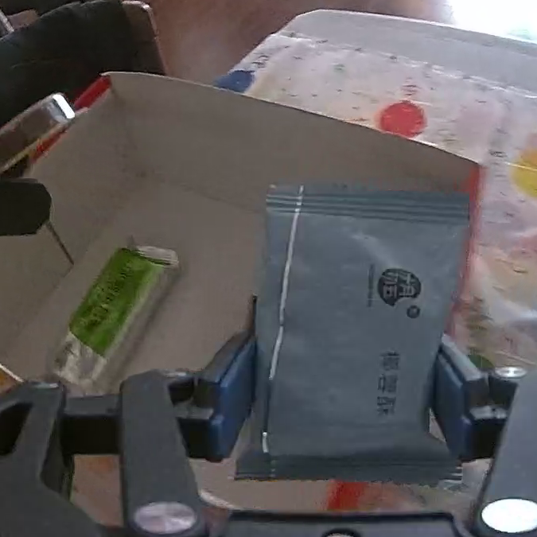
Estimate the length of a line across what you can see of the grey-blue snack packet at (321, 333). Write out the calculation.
Real size ≈ 4.3 cm
Edge pixels: (255, 331), (443, 338)
Size in the image = √((443 - 255)² + (338 - 331)²) = 188 px
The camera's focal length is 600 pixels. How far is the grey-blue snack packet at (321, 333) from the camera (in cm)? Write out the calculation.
Distance = focal length · real size / size in the image = 600 · 4.3 / 188 = 13.7 cm
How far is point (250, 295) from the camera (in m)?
0.397
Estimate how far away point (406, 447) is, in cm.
12.6
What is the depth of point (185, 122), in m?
0.412
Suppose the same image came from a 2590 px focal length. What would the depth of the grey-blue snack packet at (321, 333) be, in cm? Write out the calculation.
Distance = focal length · real size / size in the image = 2590 · 4.3 / 188 = 59.2 cm
